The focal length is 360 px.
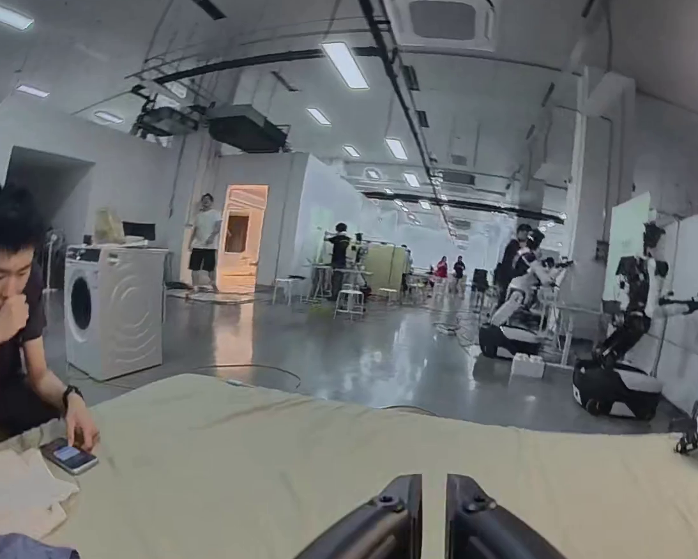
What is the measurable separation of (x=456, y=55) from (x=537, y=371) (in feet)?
17.755

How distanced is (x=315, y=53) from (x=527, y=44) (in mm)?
3204

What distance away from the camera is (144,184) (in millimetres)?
6524

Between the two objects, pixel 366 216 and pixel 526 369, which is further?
pixel 366 216

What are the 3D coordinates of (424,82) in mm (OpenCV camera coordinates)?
(1265, -3914, 6435)

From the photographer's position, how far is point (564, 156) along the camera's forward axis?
5.868 meters

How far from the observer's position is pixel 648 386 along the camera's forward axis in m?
1.908

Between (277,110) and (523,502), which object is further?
(277,110)

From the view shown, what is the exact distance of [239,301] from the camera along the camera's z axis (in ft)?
20.200

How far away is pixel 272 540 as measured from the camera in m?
0.429

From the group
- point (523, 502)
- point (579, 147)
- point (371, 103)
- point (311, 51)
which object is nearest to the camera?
point (523, 502)

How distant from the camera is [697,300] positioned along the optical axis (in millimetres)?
1760

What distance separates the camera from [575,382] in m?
2.332

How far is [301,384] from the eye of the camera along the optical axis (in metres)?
2.570

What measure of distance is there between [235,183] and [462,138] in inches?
190.60

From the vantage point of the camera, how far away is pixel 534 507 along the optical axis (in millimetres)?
498

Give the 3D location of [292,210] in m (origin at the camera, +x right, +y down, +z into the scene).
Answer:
(-1.131, -1.340, 7.031)

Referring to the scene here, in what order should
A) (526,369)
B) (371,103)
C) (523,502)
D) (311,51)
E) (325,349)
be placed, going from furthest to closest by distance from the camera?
1. (371,103)
2. (311,51)
3. (325,349)
4. (526,369)
5. (523,502)

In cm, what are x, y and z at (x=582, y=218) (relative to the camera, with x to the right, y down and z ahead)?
(366.2, -109.7, 494.9)

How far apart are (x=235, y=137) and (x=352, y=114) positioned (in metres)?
2.353

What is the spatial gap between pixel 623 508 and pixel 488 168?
769.7 centimetres

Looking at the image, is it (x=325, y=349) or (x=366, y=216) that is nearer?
(x=325, y=349)

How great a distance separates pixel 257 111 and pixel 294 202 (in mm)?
1889
